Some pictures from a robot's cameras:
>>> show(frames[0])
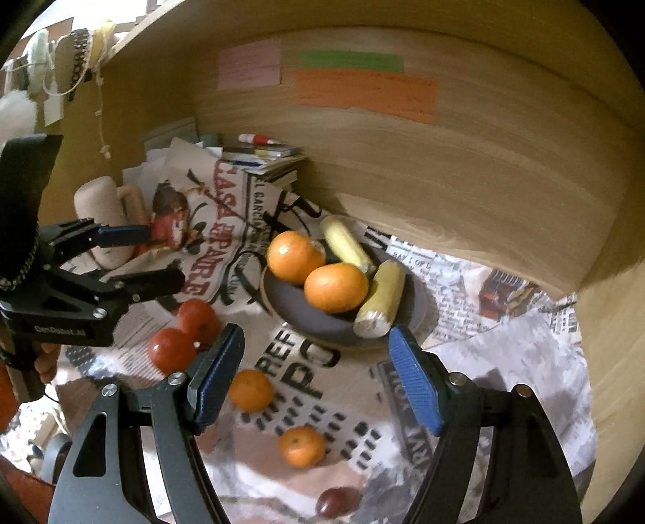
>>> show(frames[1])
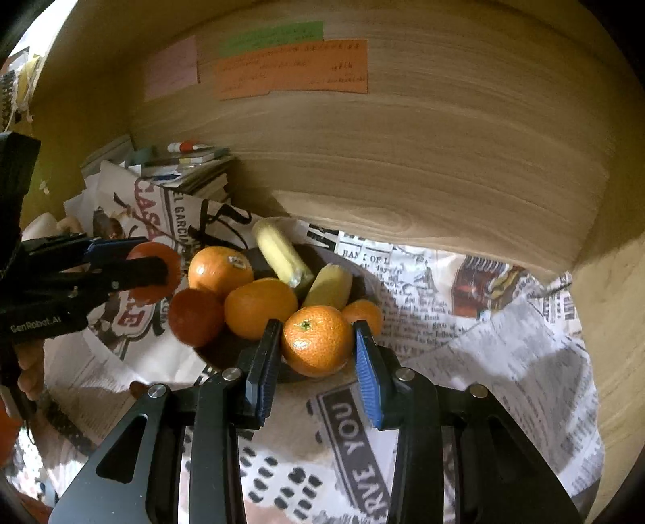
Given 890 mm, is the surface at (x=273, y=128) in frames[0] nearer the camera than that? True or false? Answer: True
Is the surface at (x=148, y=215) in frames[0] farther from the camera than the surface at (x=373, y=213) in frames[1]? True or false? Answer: True
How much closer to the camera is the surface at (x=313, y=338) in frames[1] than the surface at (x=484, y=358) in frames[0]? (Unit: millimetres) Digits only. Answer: 119
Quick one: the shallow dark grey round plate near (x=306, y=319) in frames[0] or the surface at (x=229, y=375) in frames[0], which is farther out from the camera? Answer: shallow dark grey round plate near (x=306, y=319) in frames[0]
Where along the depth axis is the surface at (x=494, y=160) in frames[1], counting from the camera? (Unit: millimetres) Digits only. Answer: 194
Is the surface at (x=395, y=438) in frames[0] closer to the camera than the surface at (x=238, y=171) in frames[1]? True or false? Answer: True
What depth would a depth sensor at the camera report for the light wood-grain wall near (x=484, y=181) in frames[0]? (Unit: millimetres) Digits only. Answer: 257
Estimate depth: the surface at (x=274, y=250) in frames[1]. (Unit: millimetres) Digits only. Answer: 268
